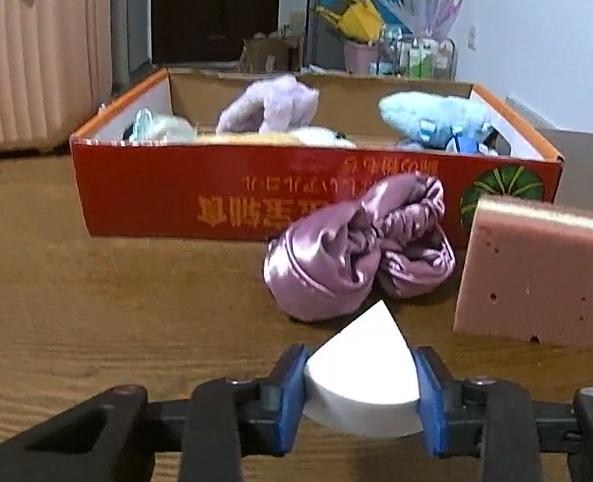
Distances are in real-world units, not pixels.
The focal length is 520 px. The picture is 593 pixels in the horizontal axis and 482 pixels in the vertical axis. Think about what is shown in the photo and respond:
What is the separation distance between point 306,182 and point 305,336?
0.102 meters

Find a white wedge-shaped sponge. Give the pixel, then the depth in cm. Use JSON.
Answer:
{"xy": [359, 374], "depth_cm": 13.6}

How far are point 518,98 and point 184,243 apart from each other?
135.3 cm

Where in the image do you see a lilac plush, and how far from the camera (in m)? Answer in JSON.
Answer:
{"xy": [273, 104], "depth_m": 0.392}

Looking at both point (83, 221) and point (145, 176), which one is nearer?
point (145, 176)

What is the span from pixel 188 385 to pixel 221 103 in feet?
1.187

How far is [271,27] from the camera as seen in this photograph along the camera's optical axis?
14.842 ft

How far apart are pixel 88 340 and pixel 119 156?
122mm

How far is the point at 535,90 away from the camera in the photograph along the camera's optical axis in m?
1.307

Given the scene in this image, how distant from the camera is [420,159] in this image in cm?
30.9

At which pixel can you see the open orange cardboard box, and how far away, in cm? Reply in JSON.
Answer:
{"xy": [297, 190], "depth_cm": 32.6}

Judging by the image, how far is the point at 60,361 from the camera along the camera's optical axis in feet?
0.797

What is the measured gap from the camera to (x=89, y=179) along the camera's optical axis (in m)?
0.328

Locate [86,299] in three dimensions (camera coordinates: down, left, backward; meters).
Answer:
(0.035, 0.125, -0.290)

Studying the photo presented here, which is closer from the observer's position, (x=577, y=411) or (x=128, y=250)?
(x=577, y=411)

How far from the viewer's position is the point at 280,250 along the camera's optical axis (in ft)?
0.860

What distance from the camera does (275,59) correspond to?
4.092m

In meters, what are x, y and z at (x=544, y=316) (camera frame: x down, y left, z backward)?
(0.040, -0.128, -0.247)

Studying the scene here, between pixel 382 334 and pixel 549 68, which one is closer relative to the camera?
pixel 382 334

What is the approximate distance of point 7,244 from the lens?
341 millimetres

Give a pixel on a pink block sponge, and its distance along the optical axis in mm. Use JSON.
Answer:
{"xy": [557, 277], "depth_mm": 235}

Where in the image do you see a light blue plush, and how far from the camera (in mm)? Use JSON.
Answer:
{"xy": [436, 118], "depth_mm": 377}
